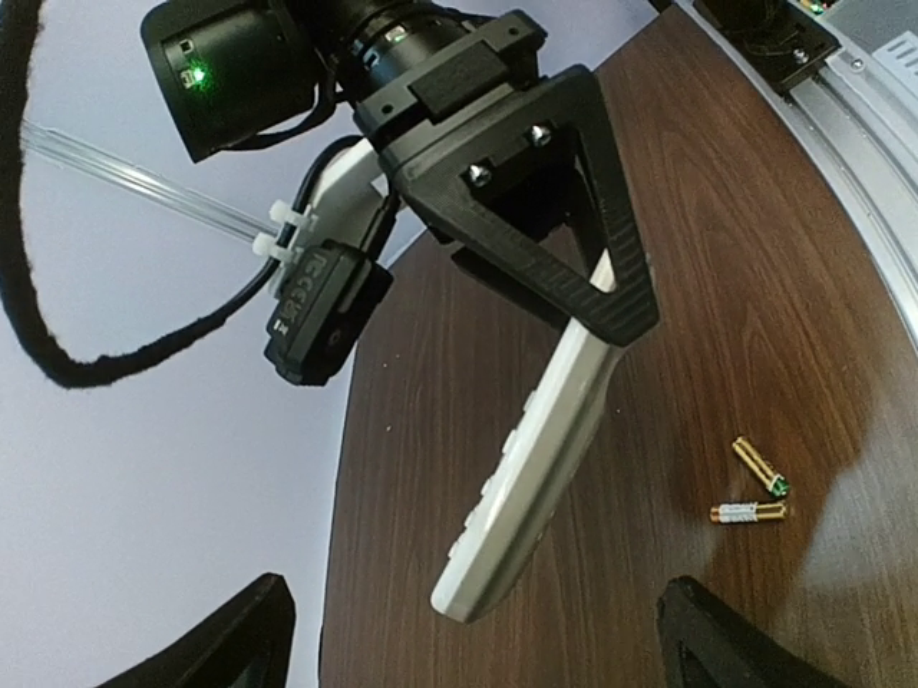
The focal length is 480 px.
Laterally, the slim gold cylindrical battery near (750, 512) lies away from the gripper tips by 14.4 cm right.
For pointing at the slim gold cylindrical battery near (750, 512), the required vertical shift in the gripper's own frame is down.
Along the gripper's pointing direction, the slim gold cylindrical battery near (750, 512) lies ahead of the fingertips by 10.1 cm.
